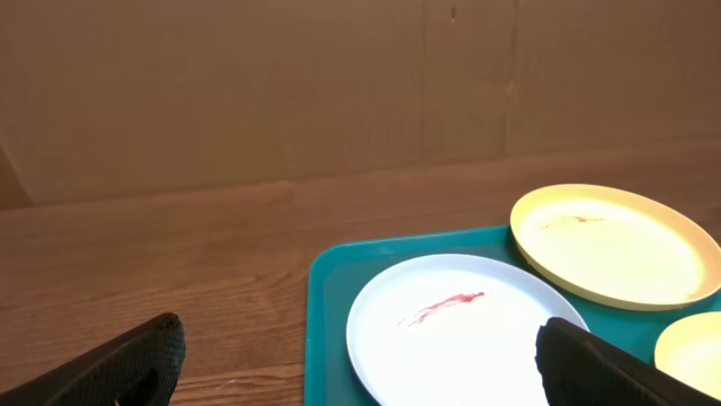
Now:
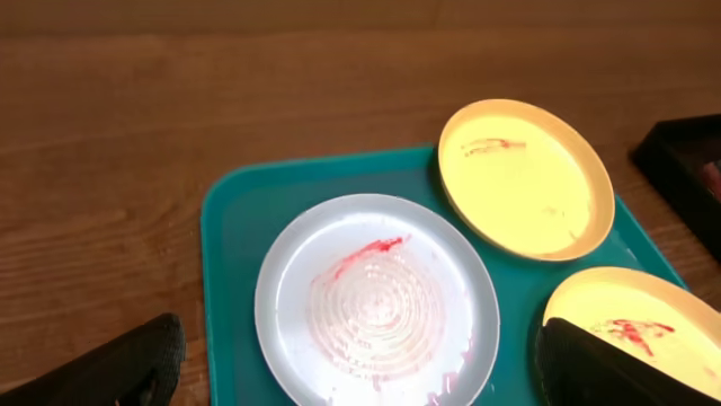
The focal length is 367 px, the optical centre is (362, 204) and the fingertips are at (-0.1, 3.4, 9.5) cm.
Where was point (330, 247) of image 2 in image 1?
[413, 297]
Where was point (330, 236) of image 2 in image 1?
[413, 288]
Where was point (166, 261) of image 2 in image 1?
[279, 308]
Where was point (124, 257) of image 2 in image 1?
[249, 305]
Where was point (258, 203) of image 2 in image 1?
[352, 269]
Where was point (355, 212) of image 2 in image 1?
[436, 270]
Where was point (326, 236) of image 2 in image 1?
[409, 288]
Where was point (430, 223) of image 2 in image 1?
[511, 277]
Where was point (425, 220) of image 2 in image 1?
[505, 275]
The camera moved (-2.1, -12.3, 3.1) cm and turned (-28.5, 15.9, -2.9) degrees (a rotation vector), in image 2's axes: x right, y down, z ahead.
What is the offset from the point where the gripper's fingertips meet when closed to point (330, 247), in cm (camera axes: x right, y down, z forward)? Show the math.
Same point in image 1: (413, 297)
Lens distortion: small
Without the rotation = (413, 297) rotated by (28.5, -15.9, 2.9) degrees = (308, 109)
Shift in y = 109 - 247 = -138 px
Pixels from centre = 109 - 204 = -95 px
Depth = (focal length * move down - pixels from centre * move ahead) / shift = (367 * (-12.3) - (-95) * 3.1) / (-138) = (-4514.1 - (-294.5)) / (-138) = -4219.6 / (-138) = 30.6 cm
Right of the camera = (x - centre x) * depth / focal length = (330 - 362) * 30.6 / 367 = -2.7 cm
Down from the camera = (y - centre y) * depth / focal length = (247 - 204) * 30.6 / 367 = 3.6 cm
Offset = (right, down, depth) - fingertips = (-2.7, 3.6, 30.6) - (-0.1, 3.4, 9.5) = (-2.6, 0.2, 21.1) cm
Would closing now pinch that exact spot? no
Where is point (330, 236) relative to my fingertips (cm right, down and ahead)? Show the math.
Same point in image 1: (413, 288)
Lens distortion: small
Without the rotation = (413, 288) rotated by (28.5, -15.9, 2.9) degrees = (309, 100)
Shift in y = 100 - 236 = -136 px
Pixels from centre = 100 - 204 = -104 px
Depth = (focal length * move down - pixels from centre * move ahead) / shift = (367 * (-12.3) - (-104) * 3.1) / (-136) = (-4514.1 - (-322.4)) / (-136) = -4191.7 / (-136) = 30.8 cm
Right of the camera = (x - centre x) * depth / focal length = (330 - 362) * 30.8 / 367 = -2.7 cm
Down from the camera = (y - centre y) * depth / focal length = (236 - 204) * 30.8 / 367 = 2.7 cm
Offset = (right, down, depth) - fingertips = (-2.7, 2.7, 30.8) - (-0.1, 3.4, 9.5) = (-2.6, -0.7, 21.3) cm
Would closing now pinch that exact spot? no
